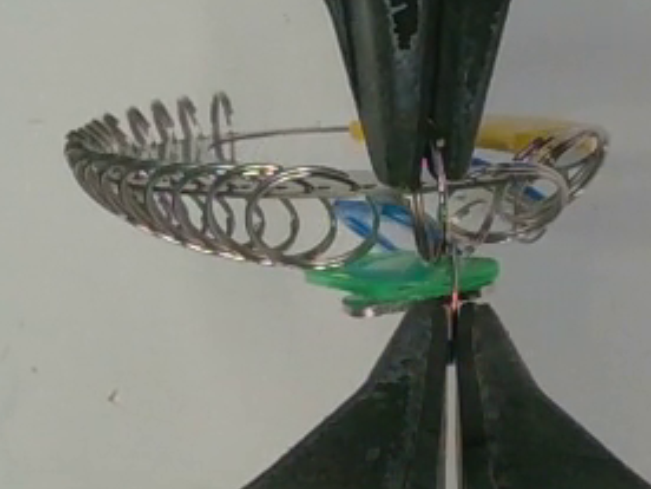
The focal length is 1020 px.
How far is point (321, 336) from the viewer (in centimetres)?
38.0

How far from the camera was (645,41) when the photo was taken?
0.411m

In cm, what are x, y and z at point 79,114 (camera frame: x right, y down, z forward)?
(-8.0, -4.3, 34.7)

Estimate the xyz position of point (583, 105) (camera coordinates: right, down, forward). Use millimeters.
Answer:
(106, -57, 405)

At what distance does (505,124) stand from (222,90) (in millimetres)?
111

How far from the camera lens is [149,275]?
1.174 ft

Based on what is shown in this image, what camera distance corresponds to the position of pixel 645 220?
16.51 inches

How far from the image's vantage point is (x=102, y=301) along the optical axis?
1.165 feet

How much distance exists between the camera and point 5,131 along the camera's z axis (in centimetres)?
34.1

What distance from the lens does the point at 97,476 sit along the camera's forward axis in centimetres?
36.1

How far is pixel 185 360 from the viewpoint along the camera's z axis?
36.6 centimetres

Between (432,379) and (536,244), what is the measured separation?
11.80 inches

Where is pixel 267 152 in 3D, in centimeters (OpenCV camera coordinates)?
(-1.9, -3.3, 36.8)

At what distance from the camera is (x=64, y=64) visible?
1.129 ft

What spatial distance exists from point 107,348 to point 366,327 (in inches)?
3.67
